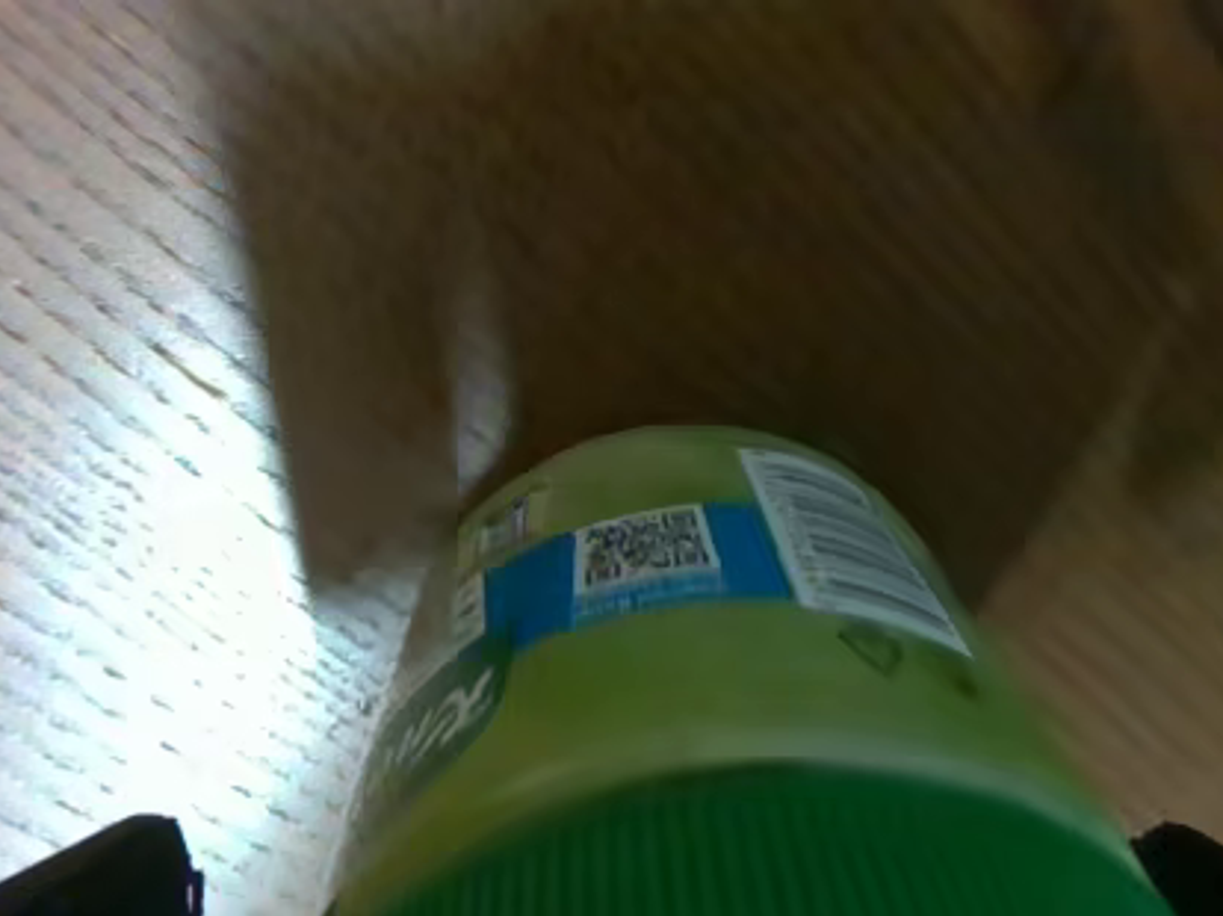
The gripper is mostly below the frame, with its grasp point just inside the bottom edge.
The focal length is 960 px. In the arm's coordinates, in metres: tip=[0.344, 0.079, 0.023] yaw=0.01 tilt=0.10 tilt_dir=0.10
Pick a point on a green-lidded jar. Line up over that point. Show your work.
Green-lidded jar: pixel (737, 843)
Going straight down, the gripper lands at: (619, 668)
Gap right in the picture: about 0.002 m
Gap up in the picture: about 0.035 m (as if seen from straight overhead; perspective puts the point's pixel below the landing spot)
Picture right, in the arm's axes = (cos(yaw), sin(yaw)) = (cos(0.01), sin(0.01)) = (1.000, 0.010)
Picture up, in the arm's axes = (-sin(yaw), cos(yaw)) = (-0.010, 1.000)
Move = gap right * picture right + gap up * picture up = 0.002 * (1.000, 0.010) + 0.035 * (-0.010, 1.000) = (0.002, 0.035) m
Goal = tip + move = (0.344, 0.079) + (0.002, 0.035) = (0.346, 0.114) m
Distance to move = sqrt(0.002^2 + 0.035^2) = 0.035 m
Lined up already (within 0.02 m)? 0.035 >= 0.02, so no
